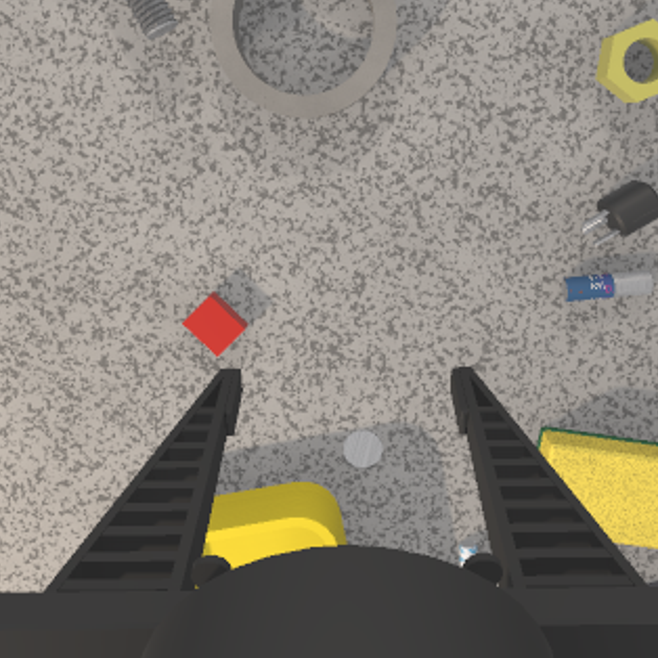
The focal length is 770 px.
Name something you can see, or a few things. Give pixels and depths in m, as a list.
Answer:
- coin (363, 449): 0.484 m
- block (214, 323): 0.455 m
- battery (606, 286): 0.440 m
- charger (625, 210): 0.409 m

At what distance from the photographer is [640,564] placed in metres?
0.501

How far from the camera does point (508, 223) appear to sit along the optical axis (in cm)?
44.6

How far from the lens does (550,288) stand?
45.5 cm

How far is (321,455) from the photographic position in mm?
489

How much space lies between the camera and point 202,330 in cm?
45.6

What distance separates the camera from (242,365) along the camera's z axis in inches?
18.70
